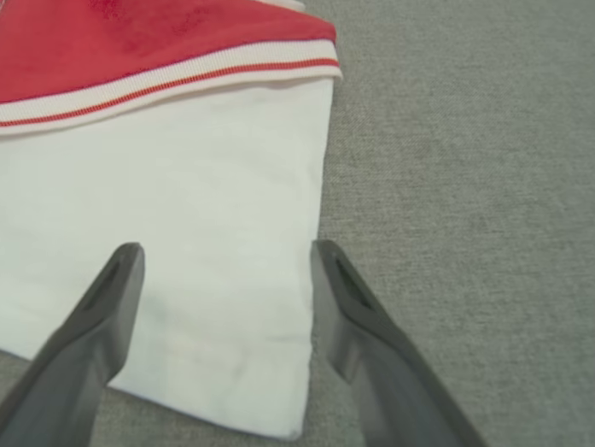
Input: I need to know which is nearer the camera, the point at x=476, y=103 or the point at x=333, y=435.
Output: Should be the point at x=333, y=435.
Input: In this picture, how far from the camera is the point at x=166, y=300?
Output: It's 11.5 centimeters away.
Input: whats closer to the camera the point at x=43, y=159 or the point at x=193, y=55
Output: The point at x=43, y=159, I think.
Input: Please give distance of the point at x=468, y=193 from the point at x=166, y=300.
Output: Looks like 10.6 centimeters.
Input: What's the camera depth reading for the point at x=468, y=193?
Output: I'd say 15.6 centimeters.
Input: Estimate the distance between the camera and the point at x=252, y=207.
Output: 13.5 centimeters.
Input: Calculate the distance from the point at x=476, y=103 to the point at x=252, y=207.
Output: Around 10.7 centimeters.
